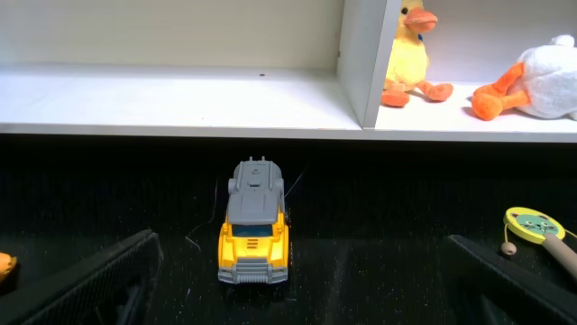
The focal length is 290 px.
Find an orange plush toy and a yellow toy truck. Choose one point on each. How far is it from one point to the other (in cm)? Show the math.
Orange plush toy: at (417, 21), depth ~ 33.3 cm
Yellow toy truck: at (253, 240), depth ~ 23.2 cm
Difference across the image ~ 28.6 cm
Depth difference = 33.3 - 23.2 = 10.1 cm
Total distance = sqrt(difference across the image**2 + depth difference**2) = sqrt(28.6**2 + 10.1**2) = 30.3 cm
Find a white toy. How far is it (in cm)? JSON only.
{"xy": [535, 88], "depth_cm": 30.6}
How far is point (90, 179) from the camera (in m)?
0.368
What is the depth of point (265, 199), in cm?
24.7
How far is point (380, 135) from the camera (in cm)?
30.5
